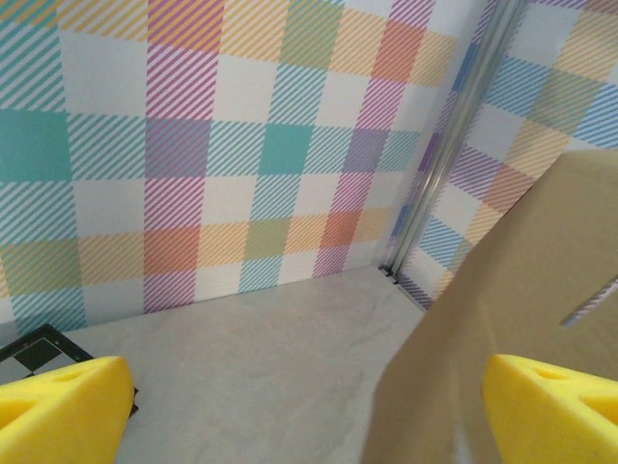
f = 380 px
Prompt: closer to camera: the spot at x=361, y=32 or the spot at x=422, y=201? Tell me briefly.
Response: The spot at x=361, y=32, by the look of it.

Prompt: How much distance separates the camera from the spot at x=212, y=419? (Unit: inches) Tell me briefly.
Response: 20.6 in.

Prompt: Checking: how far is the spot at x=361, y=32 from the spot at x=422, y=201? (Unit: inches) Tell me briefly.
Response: Straight line: 16.6 in.

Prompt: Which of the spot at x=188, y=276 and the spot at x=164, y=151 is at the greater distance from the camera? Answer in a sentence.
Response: The spot at x=188, y=276 is further away.

